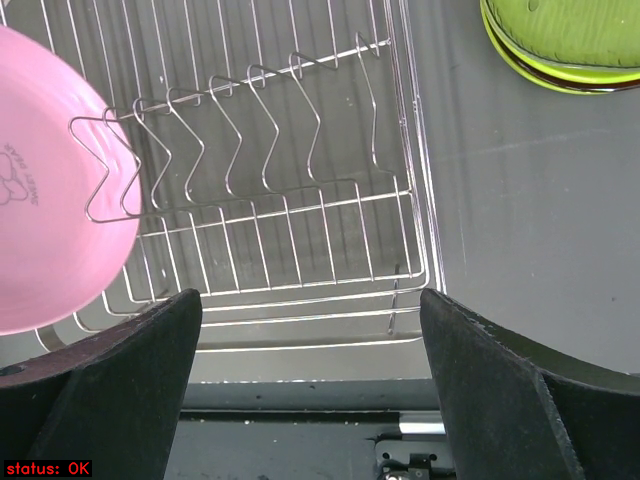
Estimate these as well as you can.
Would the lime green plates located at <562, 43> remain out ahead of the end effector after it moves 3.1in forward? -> Yes
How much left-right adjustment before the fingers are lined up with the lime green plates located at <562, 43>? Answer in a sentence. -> The arm's lateral step to align the jaws with the lime green plates located at <562, 43> is 6.0in right.
